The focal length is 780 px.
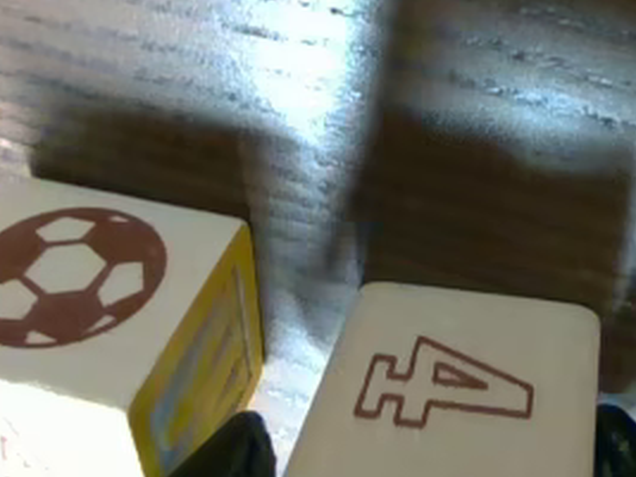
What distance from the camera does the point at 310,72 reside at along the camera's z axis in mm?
79

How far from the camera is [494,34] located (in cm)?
7.0

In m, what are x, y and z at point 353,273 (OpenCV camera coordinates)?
(0.005, 0.004, 0.095)

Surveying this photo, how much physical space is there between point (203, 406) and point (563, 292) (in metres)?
0.044

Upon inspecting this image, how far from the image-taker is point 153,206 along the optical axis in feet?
0.316

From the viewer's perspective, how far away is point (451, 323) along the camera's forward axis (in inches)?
3.53

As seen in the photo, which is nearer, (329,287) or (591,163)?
(591,163)

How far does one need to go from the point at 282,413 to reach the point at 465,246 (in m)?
0.046

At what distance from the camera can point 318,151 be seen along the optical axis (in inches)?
3.36

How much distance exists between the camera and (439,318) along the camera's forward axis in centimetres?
9.0

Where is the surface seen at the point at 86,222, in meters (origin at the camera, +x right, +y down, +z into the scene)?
(-0.027, -0.002, 0.095)

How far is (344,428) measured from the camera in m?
0.083

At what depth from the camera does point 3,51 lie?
91 mm

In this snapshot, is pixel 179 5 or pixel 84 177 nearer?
pixel 179 5

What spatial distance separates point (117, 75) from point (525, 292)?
0.052m

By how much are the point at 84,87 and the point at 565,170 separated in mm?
54

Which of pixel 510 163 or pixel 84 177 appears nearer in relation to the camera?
pixel 510 163

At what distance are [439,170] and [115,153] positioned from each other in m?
0.039

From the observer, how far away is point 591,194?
0.077 m

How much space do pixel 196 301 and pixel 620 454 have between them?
48mm

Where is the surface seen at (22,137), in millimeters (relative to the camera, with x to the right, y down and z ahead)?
(-36, -13, 99)
